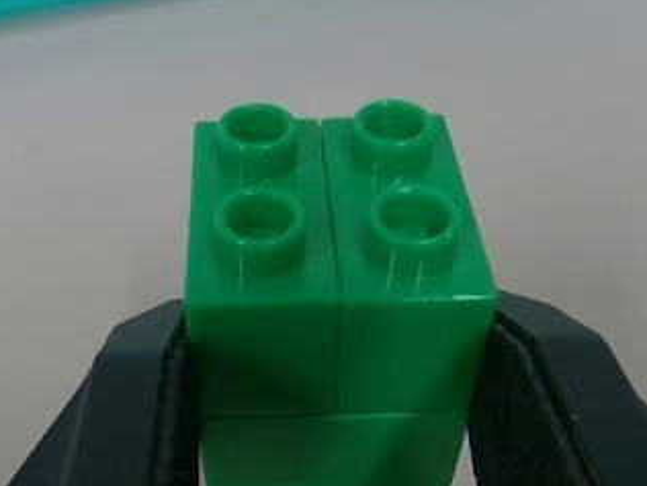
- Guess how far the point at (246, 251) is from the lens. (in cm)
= 8.1
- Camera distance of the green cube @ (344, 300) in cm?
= 8.2
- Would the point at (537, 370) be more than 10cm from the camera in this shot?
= No.
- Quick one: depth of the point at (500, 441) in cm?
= 8.5
